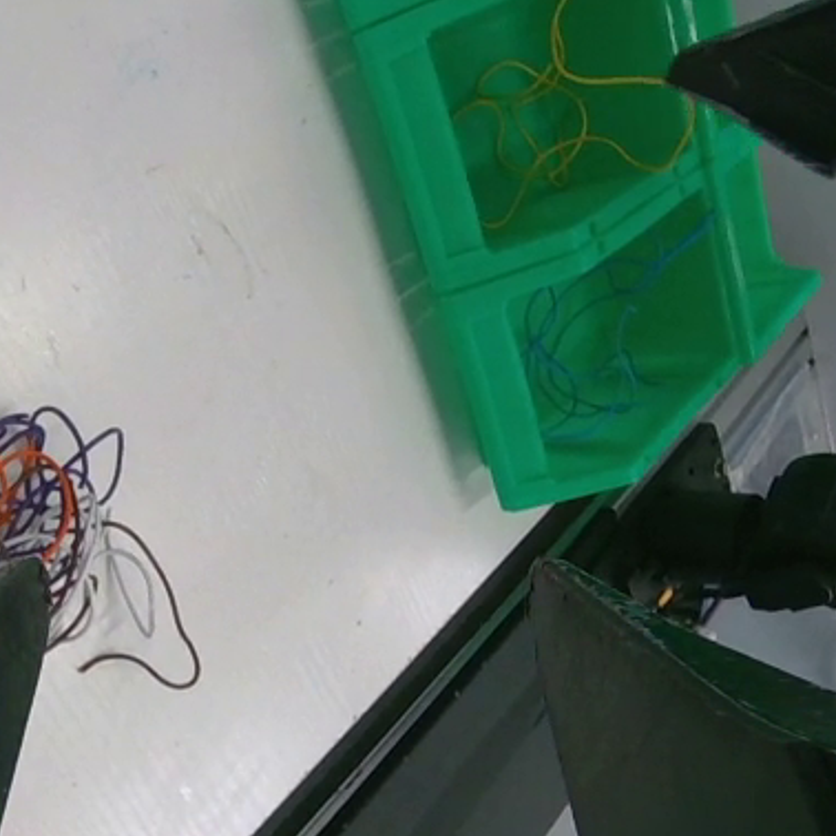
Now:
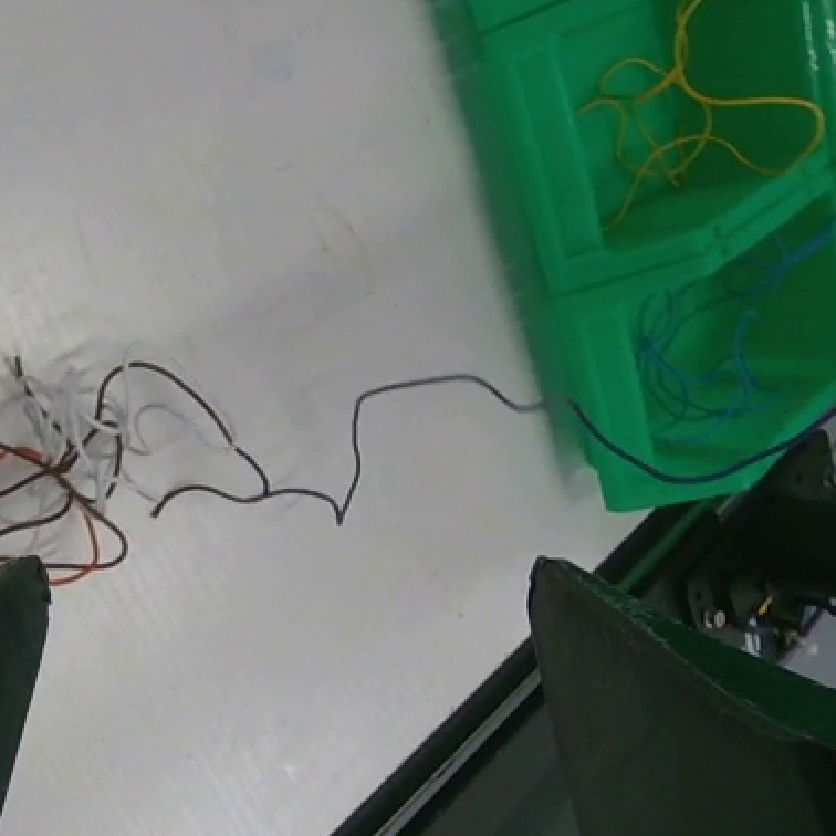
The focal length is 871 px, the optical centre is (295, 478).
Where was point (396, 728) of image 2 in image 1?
[298, 741]
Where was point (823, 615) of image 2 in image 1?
[720, 604]
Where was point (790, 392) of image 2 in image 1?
[674, 386]
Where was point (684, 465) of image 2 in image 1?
[575, 462]
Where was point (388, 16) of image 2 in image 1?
[257, 15]
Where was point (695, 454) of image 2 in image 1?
[585, 449]
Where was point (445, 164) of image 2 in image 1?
[324, 165]
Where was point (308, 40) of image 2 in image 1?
[174, 38]
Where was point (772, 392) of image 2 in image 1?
[658, 386]
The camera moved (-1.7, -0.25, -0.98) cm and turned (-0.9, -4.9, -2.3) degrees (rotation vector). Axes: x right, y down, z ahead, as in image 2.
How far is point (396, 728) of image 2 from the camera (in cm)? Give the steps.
Match in image 1: (298, 741)
Lens distortion: small
Without the rotation = (298, 741) rotated by (0.9, 4.9, 2.3) degrees = (362, 728)
Shift in x = 362 − 396 = -34 px
Pixels from centre = 362 − 295 = 67 px
Depth = (focal length × move right − pixels from centre × move ahead) / shift = (871 × (-1.7) − 67 × (-0.98)) / (-34) = (-1480.7 − (-65.66)) / (-34) = -1415.04 / (-34) = 41.6 cm
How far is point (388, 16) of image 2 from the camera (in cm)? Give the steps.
Match in image 1: (257, 15)
Lens distortion: small
Without the rotation = (257, 15) rotated by (0.9, 4.9, 2.3) degrees = (351, -3)
Shift in x = 351 − 388 = -37 px
Pixels from centre = 351 − 295 = 56 px
Depth = (focal length × move right − pixels from centre × move ahead) / shift = (871 × (-1.7) − 56 × (-0.98)) / (-37) = (-1480.7 − (-54.88)) / (-37) = -1425.82 / (-37) = 38.5 cm
